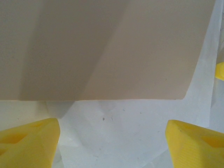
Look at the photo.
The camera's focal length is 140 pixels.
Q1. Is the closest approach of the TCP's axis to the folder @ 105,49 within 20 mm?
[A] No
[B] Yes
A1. [A] No

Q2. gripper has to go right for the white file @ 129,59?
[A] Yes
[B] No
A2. [A] Yes

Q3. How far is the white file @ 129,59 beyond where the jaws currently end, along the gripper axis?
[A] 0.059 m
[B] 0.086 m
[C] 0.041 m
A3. [C] 0.041 m

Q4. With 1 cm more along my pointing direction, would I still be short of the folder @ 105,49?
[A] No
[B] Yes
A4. [B] Yes

